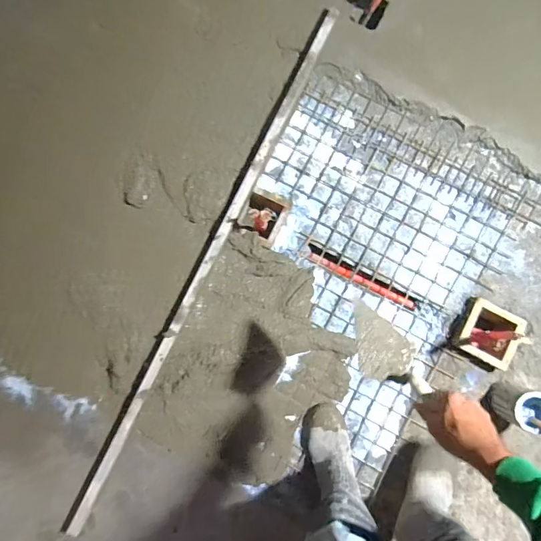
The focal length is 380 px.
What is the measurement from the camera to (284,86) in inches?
44.89

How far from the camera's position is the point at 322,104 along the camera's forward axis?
116.2 cm

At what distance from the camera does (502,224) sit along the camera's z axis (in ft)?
3.666

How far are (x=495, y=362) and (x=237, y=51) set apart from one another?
3.911 feet

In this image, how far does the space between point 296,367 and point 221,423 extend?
268 millimetres

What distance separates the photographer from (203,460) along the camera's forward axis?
1081 mm

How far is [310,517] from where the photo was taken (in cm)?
106.4

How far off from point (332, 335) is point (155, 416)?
1.818 feet

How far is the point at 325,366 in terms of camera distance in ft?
3.608

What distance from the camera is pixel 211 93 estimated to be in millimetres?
1177

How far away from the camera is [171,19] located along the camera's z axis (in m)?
1.193

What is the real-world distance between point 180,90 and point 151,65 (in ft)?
0.485

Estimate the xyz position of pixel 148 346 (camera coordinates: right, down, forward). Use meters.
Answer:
(-0.352, 0.219, 1.105)

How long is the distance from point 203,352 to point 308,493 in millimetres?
496

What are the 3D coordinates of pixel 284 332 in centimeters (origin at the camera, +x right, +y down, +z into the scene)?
(4.1, 17.6, 108.8)

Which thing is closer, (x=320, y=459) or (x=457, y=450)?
(x=457, y=450)

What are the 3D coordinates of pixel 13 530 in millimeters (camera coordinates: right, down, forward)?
(-723, 730, 1075)

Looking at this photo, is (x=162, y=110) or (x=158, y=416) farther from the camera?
(x=162, y=110)

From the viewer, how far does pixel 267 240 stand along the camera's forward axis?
1.115 meters

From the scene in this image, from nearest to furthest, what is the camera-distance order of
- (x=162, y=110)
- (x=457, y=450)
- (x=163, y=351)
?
(x=457, y=450)
(x=163, y=351)
(x=162, y=110)

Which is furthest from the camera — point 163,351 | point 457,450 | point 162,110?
point 162,110

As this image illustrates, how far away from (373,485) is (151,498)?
0.630m
